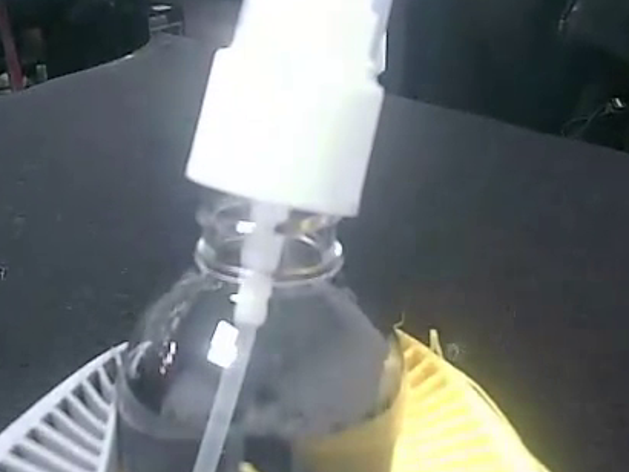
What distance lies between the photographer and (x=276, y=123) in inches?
3.41

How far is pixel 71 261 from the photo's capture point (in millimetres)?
275

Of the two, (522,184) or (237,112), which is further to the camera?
(522,184)

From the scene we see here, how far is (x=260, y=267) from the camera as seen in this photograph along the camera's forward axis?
0.308 feet

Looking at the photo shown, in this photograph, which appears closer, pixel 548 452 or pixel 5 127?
pixel 548 452

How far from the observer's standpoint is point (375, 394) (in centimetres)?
9.9

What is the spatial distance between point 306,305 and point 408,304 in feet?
0.573

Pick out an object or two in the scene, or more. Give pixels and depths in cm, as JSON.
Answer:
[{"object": "bottle", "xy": [307, 379], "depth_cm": 9.4}]

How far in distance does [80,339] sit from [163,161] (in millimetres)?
141

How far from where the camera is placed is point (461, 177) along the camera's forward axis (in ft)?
1.175

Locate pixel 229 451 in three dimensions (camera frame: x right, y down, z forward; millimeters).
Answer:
(-11, 28, 92)

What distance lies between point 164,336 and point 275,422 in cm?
2.1

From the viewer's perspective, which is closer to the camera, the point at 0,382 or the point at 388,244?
the point at 0,382

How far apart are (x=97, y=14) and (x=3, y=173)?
1.274 meters

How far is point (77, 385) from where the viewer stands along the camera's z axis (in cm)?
10.4

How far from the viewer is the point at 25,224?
0.965 feet

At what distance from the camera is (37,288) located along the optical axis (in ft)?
0.846

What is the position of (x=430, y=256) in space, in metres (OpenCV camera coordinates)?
(0.048, 0.008, 0.295)
